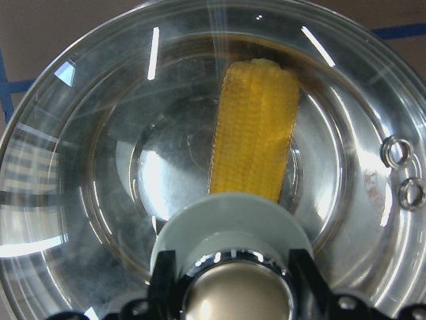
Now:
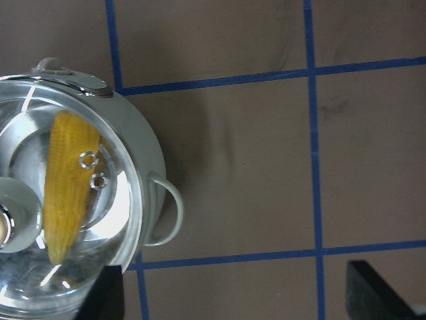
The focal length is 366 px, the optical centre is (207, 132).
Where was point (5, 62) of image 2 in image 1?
[101, 6]
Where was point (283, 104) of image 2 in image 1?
out of view
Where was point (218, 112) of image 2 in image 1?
out of view
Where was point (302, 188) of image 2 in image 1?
out of view
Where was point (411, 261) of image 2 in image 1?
out of view
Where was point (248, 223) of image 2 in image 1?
out of view
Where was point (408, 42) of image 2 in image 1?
out of view
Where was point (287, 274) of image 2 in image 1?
out of view
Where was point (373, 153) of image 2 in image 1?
out of view
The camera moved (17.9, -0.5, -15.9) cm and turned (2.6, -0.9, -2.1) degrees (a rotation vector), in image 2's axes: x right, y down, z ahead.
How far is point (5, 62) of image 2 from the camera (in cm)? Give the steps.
In image 1: (101, 6)
Lens distortion: small
Without the rotation = (101, 6) rotated by (-2.6, 0.9, 2.1) degrees = (113, 21)
Parallax in x = 113 - 5 = 108 px
Pixels from centre = 113 - 207 = -94 px
Depth = (focal length × move right - pixels from centre × move ahead) / parallax = (366 × 17.9 - (-94) × (-15.9)) / 108 = (6551.4 - 1494.6) / 108 = 5056.8 / 108 = 46.8 cm
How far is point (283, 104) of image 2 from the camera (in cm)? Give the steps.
In image 1: out of view, so can't triangulate
Depth ≈ 46.2 cm
